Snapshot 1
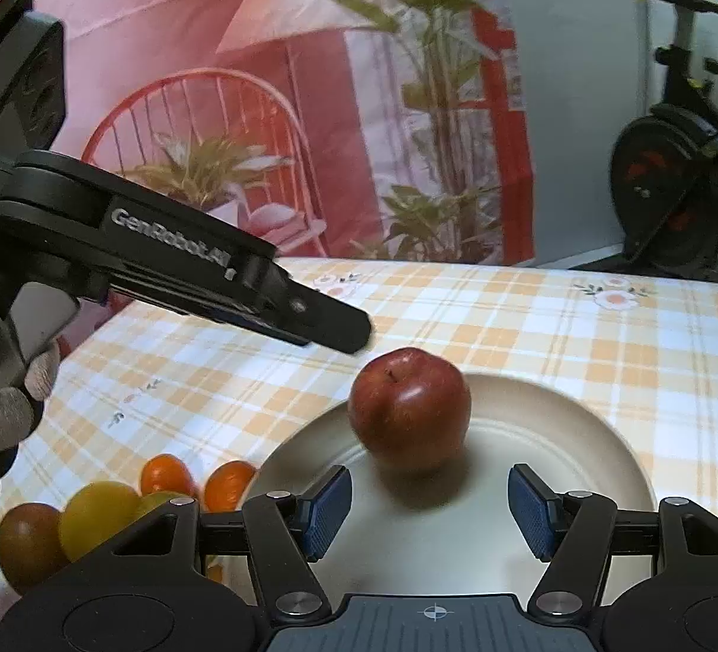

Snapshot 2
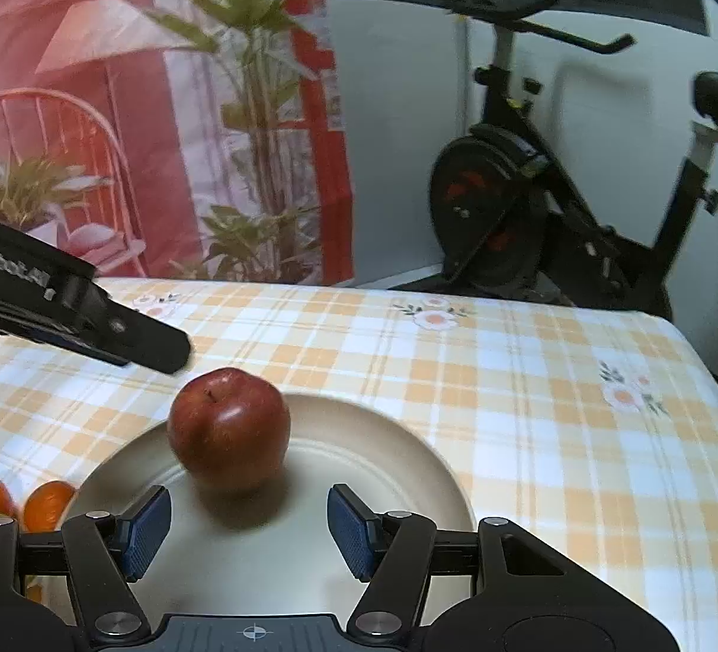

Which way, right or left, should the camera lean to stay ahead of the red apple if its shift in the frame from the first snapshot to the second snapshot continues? left
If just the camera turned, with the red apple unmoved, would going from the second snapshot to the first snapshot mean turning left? yes
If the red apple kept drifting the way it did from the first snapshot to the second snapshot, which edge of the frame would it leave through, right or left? left
